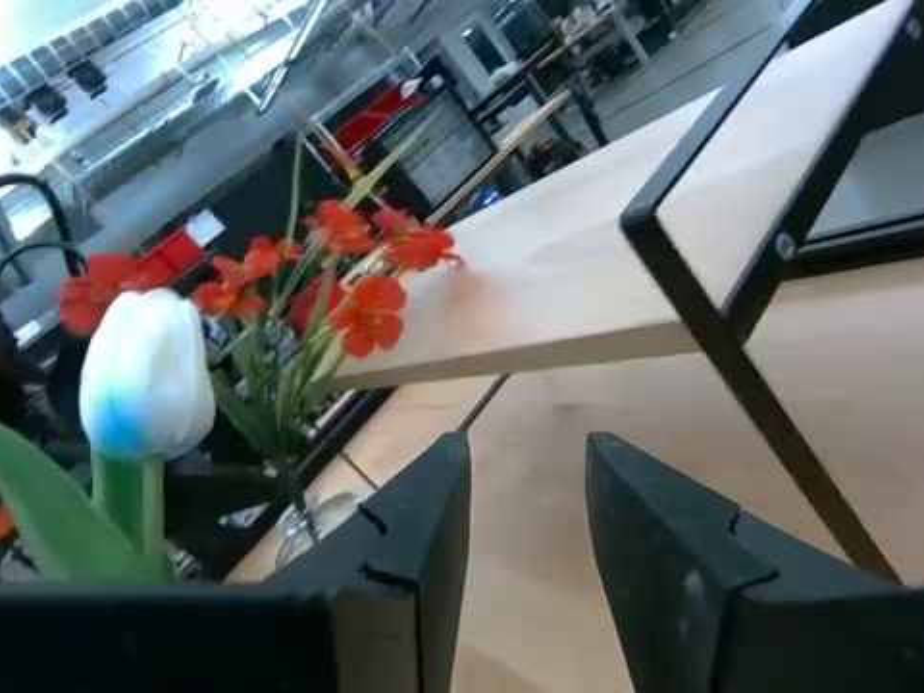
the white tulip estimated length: 4 cm
